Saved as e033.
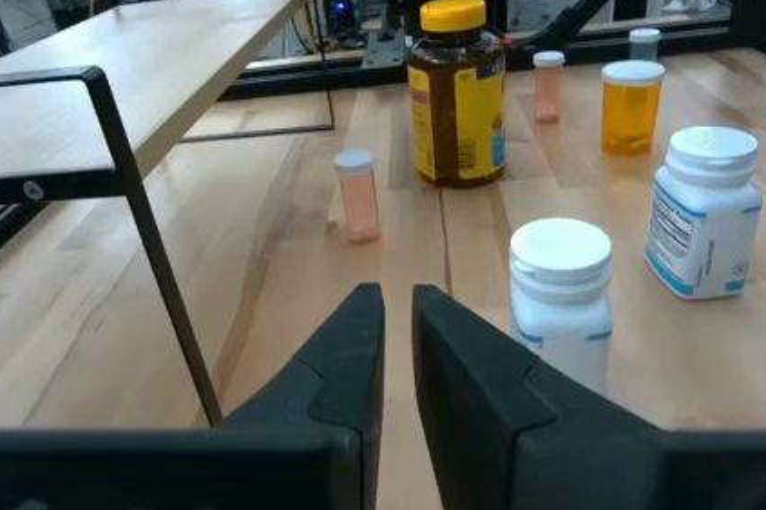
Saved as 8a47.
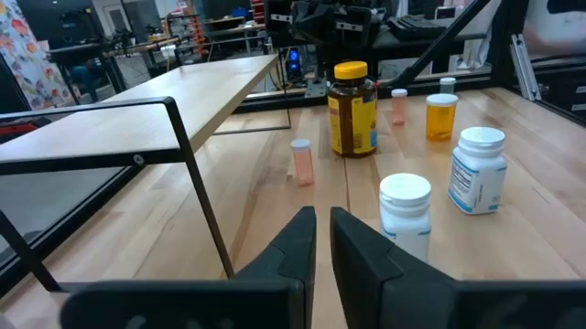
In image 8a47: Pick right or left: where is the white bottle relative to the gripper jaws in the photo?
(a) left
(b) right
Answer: (b)
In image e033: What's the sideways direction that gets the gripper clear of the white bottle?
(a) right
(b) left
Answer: (b)
